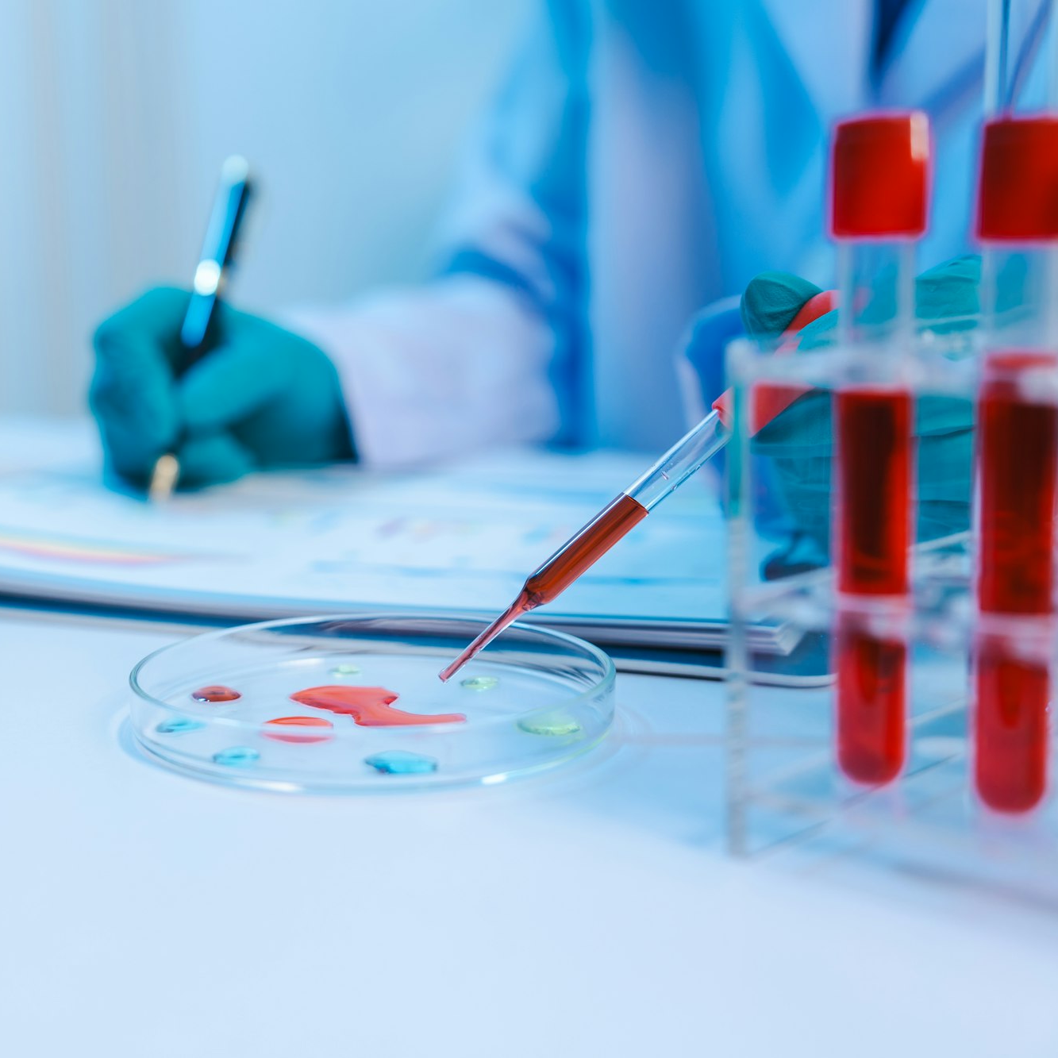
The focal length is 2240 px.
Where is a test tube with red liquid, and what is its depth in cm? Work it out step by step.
Pixel: (1020, 447)
Edge pixels: (1006, 809), (1029, 118)
Apparent size = √((1029 − 1006)² + (809 − 118)²) = 691 px
Physical size ≈ 11.2 cm
Depth = focal length × physical size ÷ apparent size = 2240 × 11.2 ÷ 691 = 36.3 cm
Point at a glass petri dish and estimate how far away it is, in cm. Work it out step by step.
Pixel: (367, 704)
Edge pixels: (134, 709), (610, 699)
Apparent size = √((610 − 134)² + (709 − 699)²) = 476 px
Physical size ≈ 9.7 cm
Depth = focal length × physical size ÷ apparent size = 2240 × 9.7 ÷ 476 = 45.6 cm
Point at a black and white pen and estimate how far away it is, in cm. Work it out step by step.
Pixel: (207, 294)
Edge pixels: (156, 501), (239, 158)
Apparent size = √((239 − 156)² + (501 − 158)²) = 353 px
Physical size ≈ 11.6 cm
Depth = focal length × physical size ÷ apparent size = 2240 × 11.6 ÷ 353 = 73.6 cm
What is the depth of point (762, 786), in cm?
38.5
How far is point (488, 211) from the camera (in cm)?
89.4
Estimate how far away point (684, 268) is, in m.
0.830
